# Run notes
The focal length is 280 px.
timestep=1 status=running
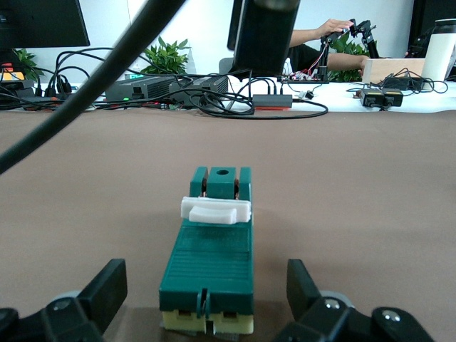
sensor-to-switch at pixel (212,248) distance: 148 millimeters
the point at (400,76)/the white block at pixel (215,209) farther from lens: the point at (400,76)
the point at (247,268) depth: 135 millimeters
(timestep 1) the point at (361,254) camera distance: 186 millimeters
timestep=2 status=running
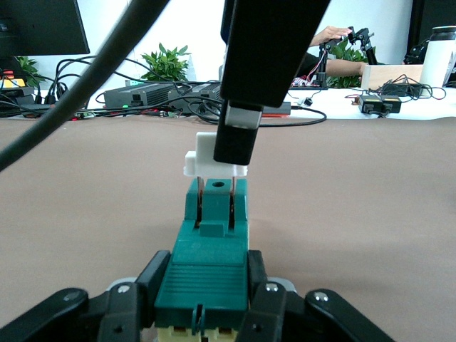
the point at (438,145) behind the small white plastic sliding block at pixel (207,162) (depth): 228 millimeters
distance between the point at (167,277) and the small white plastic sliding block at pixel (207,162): 79 millimeters
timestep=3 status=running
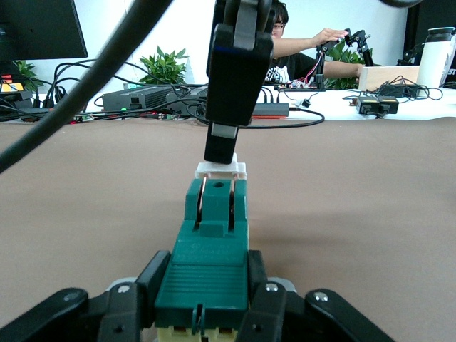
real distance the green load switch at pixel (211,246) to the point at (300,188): 164 millimeters
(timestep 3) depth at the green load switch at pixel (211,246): 159 millimeters
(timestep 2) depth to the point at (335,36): 1218 millimeters
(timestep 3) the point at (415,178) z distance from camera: 313 millimeters
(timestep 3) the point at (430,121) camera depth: 561 millimeters
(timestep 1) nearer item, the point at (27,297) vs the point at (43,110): the point at (27,297)
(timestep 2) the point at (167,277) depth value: 139 millimeters
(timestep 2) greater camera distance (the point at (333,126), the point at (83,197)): the point at (333,126)
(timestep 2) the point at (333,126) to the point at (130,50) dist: 509 millimeters
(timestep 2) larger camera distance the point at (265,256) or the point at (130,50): the point at (265,256)
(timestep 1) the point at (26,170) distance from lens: 332 millimeters
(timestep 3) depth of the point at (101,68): 97 millimeters
